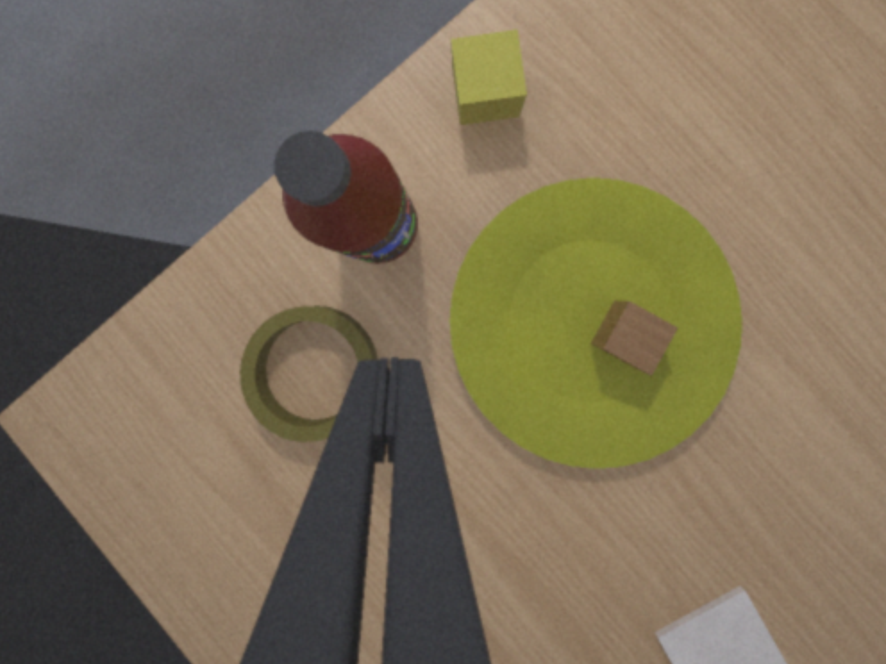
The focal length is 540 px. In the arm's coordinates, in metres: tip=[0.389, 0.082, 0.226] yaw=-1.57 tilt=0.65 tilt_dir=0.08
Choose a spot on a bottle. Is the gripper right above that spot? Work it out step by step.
Bottle: at (359, 204)
Where the gripper would land if it went straight down: (438, 318)
Offset right in the image ≈ -0.031 m
Offset up in the image ≈ 0.062 m
Image right, in the arm's axes = (cos(yaw), sin(yaw)) = (cos(-1.57), sin(-1.57)) = (0.001, -1.000)
Image up, in the arm's axes = (-sin(yaw), cos(yaw)) = (1.000, 0.001)
Move = offset right × image right + offset up × image up = -0.031 × (0.001, -1.000) + 0.062 × (1.000, 0.001) = (0.062, 0.031) m
New position = tip + move = (0.389, 0.082) + (0.062, 0.031) = (0.451, 0.113) m
Distance to move = √(0.062² + 0.031²) = 0.069 m
Lined up (within 0.02 m)? 0.069 ≥ 0.02, so no
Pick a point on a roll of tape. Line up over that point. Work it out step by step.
Roll of tape: at (259, 379)
Where the gripper would land if it went straight down: (438, 318)
Offset right in the image ≈ -0.133 m
Offset up in the image ≈ -0.043 m
Image right, in the arm's axes = (cos(yaw), sin(yaw)) = (cos(-1.57), sin(-1.57)) = (0.001, -1.000)
Image up, in the arm's axes = (-sin(yaw), cos(yaw)) = (1.000, 0.001)
Move = offset right × image right + offset up × image up = -0.133 × (0.001, -1.000) + (-0.043) × (1.000, 0.001) = (-0.043, 0.133) m
New position = tip + move = (0.389, 0.082) + (-0.043, 0.133) = (0.346, 0.215) m
Distance to move = √((-0.043)² + 0.133²) = 0.140 m
Already lined up (within 0.02 m)? 0.140 ≥ 0.02, so no
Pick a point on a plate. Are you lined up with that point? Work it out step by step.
Plate: at (560, 304)
Where the gripper would land if it went straight down: (438, 318)
Offset right in the image ≈ 0.091 m
Offset up in the image ≈ 0.010 m
Image right, in the arm's axes = (cos(yaw), sin(yaw)) = (cos(-1.57), sin(-1.57)) = (0.001, -1.000)
Image up, in the arm's axes = (-sin(yaw), cos(yaw)) = (1.000, 0.001)
Move = offset right × image right + offset up × image up = 0.091 × (0.001, -1.000) + 0.010 × (1.000, 0.001) = (0.010, -0.091) m
New position = tip + move = (0.389, 0.082) + (0.010, -0.091) = (0.399, -0.009) m
Distance to move = √(0.010² + (-0.091)²) = 0.092 m
Lined up (within 0.02 m)? 0.092 ≥ 0.02, so no
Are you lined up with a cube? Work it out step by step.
Cube: at (635, 336)
Where the gripper would land if it went straight down: (438, 318)
Offset right in the image ≈ 0.135 m
Offset up in the image ≈ -0.011 m
Image right, in the arm's axes = (cos(yaw), sin(yaw)) = (cos(-1.57), sin(-1.57)) = (0.001, -1.000)
Image up, in the arm's axes = (-sin(yaw), cos(yaw)) = (1.000, 0.001)
Move = offset right × image right + offset up × image up = 0.135 × (0.001, -1.000) + (-0.011) × (1.000, 0.001) = (-0.011, -0.135) m
New position = tip + move = (0.389, 0.082) + (-0.011, -0.135) = (0.378, -0.053) m
Distance to move = √((-0.011)² + (-0.135)²) = 0.135 m
Lined up (within 0.02 m)? 0.135 ≥ 0.02, so no
